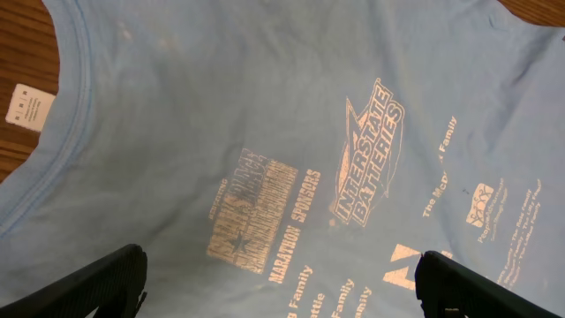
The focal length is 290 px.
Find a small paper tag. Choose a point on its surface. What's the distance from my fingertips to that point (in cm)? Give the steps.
Where the fingertips would meet: at (280, 261), depth: about 9.5 cm
Small paper tag: at (32, 101), depth: about 18.9 cm
Forward = object depth - fingertip depth = 18.9 - 9.5 = 9.4 cm
Right of the fingertips: about -16.6 cm
Down from the fingertips: about -7.3 cm
Straight-line distance = sqrt(forward^2 + right^2 + down^2) = sqrt(9.4^2 + (-16.6)^2 + (-7.3)^2) = 20.4 cm
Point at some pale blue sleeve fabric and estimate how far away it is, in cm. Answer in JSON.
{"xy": [200, 79], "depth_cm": 21.0}
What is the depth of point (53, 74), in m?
0.190
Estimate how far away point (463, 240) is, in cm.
27.2
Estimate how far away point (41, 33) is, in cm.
18.6
